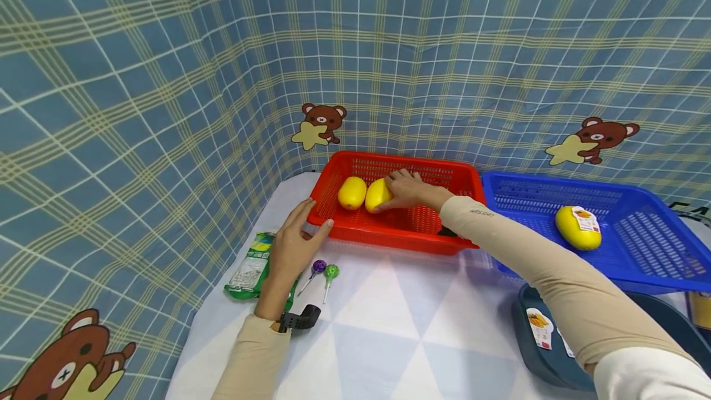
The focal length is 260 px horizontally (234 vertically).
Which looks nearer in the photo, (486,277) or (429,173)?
(486,277)

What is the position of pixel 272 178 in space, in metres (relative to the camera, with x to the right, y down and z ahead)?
(-0.209, -0.060, 0.639)

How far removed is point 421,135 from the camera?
26.05 inches

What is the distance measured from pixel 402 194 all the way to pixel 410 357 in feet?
1.04

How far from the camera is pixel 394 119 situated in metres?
0.62

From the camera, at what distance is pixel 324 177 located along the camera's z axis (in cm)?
59.1

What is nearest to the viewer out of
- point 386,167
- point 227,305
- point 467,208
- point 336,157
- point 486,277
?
point 467,208

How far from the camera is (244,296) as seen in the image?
459mm

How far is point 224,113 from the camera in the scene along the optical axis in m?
0.41

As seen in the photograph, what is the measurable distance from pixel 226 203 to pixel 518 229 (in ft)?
1.56

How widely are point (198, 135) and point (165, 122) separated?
2.18 inches

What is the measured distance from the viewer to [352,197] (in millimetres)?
613

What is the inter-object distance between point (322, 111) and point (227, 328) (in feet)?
1.72

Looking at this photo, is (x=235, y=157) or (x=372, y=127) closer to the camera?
(x=235, y=157)

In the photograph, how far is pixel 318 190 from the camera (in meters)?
0.56

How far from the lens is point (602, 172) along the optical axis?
2.070 ft

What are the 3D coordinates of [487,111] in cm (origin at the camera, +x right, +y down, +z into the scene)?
(28.9, -22.2, 58.8)

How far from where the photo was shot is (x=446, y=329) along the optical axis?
0.44 metres

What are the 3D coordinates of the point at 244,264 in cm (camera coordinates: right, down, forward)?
(-22.0, 13.7, 50.9)

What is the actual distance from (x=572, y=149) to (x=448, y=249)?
40.7 cm

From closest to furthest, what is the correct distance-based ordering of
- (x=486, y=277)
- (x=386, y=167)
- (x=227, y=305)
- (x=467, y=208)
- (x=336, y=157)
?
(x=467, y=208) < (x=227, y=305) < (x=486, y=277) < (x=336, y=157) < (x=386, y=167)

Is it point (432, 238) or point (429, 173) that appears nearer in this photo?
point (432, 238)

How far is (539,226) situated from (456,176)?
229mm
